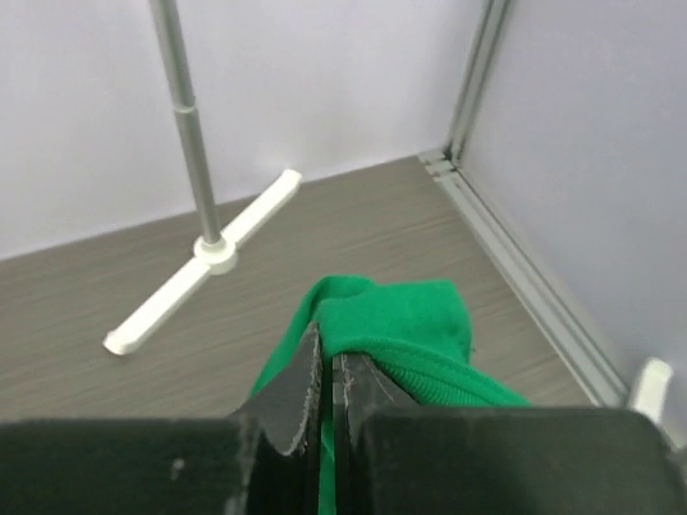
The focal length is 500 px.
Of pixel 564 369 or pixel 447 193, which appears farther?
pixel 447 193

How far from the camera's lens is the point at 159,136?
25.87 inches

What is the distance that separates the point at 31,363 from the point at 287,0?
533mm

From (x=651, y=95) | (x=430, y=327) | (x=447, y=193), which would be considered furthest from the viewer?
(x=447, y=193)

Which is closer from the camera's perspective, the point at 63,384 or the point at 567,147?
the point at 63,384

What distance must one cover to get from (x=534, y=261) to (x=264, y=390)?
2.446 ft

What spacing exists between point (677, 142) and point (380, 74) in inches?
15.27

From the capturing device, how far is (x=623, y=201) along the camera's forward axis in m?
0.611

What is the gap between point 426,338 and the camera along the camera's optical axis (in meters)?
0.151

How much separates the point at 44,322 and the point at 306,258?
352 mm

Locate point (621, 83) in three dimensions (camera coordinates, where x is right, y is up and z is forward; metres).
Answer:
(0.315, 0.197, 0.572)

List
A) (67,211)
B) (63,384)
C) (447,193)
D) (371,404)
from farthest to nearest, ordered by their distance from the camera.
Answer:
(447,193), (67,211), (63,384), (371,404)

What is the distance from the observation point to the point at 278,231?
0.750m

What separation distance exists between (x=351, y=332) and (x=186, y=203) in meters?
0.675

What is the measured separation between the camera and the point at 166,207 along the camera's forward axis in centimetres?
75.2

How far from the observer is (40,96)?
0.561 m

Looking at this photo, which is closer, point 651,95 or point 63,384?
point 651,95

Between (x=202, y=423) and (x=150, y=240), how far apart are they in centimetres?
74.6

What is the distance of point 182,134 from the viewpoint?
0.525m

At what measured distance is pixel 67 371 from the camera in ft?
1.961

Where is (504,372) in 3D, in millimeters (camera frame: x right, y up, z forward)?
(203, -145, 625)

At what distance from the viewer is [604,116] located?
1.987ft

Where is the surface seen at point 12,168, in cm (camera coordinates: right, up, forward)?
(-40.3, 10.8, 60.9)
